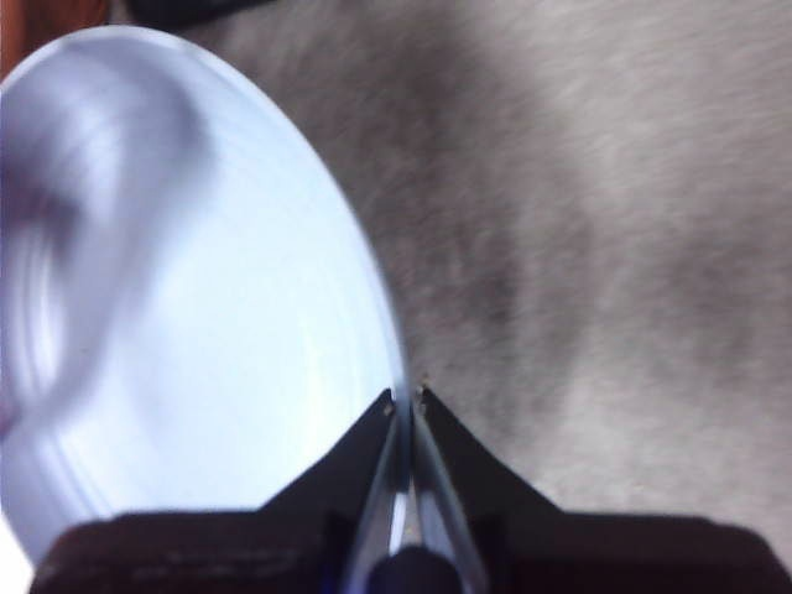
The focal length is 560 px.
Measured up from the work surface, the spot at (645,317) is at 0 centimeters.
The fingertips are 7 centimeters off the work surface.
